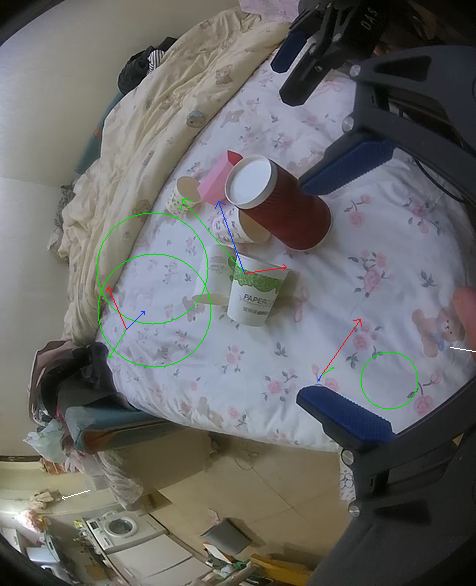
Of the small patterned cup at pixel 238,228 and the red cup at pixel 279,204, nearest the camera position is the red cup.
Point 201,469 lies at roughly 79cm from the camera.
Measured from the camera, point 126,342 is 58cm away.
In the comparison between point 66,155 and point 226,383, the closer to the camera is point 226,383.
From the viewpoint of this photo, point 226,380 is 34cm away.
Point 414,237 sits 18cm from the camera.
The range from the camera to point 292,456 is 71cm.
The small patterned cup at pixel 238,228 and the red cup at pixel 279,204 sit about 10cm from each other.
